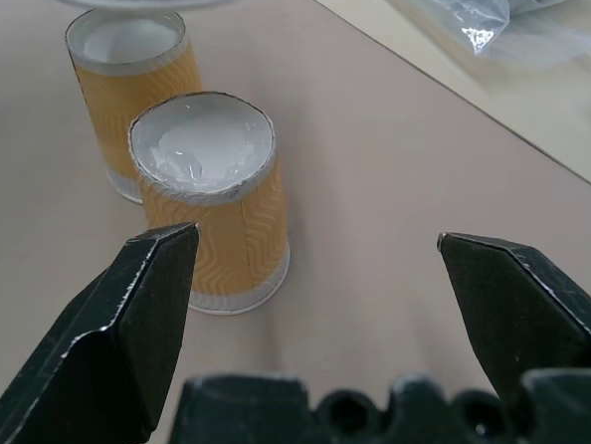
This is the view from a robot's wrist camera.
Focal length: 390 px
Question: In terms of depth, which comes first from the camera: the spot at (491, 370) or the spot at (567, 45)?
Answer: spot at (491, 370)

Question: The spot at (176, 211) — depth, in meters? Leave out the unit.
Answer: 0.143

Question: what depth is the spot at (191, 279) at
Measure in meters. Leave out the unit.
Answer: 0.098

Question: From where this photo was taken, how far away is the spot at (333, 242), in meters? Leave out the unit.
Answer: 0.223

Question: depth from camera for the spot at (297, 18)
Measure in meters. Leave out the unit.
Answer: 0.369

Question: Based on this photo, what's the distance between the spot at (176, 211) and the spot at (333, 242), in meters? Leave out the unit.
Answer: 0.104

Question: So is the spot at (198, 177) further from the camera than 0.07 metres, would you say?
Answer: yes

